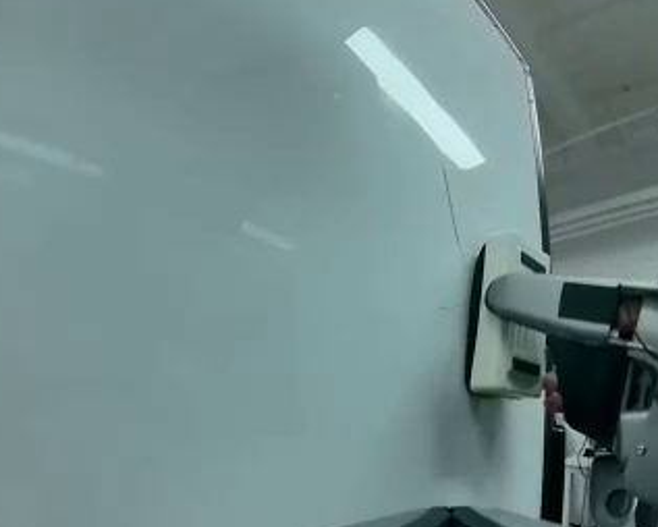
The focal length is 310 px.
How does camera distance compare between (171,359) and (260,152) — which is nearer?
(171,359)

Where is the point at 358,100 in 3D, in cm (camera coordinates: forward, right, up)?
(17.7, 1.2, 9.2)

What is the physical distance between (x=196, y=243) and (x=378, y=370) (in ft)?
0.29

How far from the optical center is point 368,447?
0.12 m

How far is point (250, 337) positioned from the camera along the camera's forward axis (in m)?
0.11

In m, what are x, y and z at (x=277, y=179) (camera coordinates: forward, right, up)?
(0.136, -0.022, 0.034)

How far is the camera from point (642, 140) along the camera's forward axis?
1.84 m

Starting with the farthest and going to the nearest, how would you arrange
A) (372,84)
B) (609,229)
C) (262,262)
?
(609,229) → (372,84) → (262,262)

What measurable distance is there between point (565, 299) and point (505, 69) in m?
0.39

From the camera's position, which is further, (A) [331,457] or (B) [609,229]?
(B) [609,229]

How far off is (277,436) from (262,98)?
0.14 metres

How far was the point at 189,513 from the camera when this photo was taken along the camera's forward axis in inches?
3.24

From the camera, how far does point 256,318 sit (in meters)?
0.12

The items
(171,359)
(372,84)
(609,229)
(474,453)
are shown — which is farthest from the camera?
(609,229)

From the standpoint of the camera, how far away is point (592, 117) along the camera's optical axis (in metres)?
2.13

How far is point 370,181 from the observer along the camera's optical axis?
165mm

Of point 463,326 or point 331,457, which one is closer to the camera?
point 331,457

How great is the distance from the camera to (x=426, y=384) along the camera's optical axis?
14.9 cm

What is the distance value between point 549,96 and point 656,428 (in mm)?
3092

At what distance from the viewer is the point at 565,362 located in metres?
0.15

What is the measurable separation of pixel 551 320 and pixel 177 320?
163mm

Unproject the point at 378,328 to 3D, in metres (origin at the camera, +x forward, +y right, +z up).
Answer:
(0.143, 0.022, -0.030)

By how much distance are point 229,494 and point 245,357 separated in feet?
0.15
